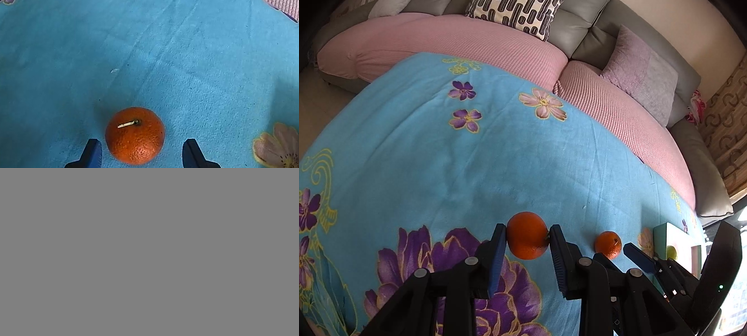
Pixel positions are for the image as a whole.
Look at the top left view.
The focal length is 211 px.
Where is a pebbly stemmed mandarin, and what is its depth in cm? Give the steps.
Position in the image: (135, 135)
Opposite edges: (106, 126), (163, 145)
Apparent size = sqrt((163 - 106)^2 + (145 - 126)^2) = 60 px
True size ≈ 3.5 cm
Distance from the camera = focal length * true size / apparent size = 211 * 3.5 / 60 = 12.3 cm
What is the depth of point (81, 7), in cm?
19.8
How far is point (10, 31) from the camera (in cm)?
17.9
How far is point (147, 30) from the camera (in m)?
0.185
